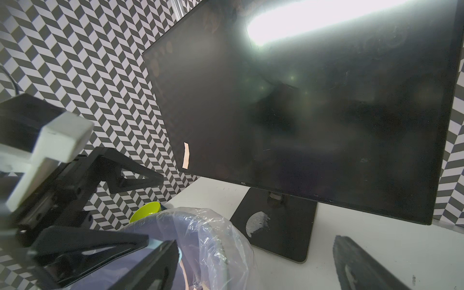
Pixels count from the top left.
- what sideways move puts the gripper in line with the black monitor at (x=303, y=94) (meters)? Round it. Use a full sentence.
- The lateral move that lines the hand up with the black monitor at (x=303, y=94) is 0.09 m to the right.
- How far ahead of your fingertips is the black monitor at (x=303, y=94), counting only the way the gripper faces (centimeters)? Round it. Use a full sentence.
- Measured along the approach axis, the fingertips are short of the black monitor at (x=303, y=94) by 19 cm.
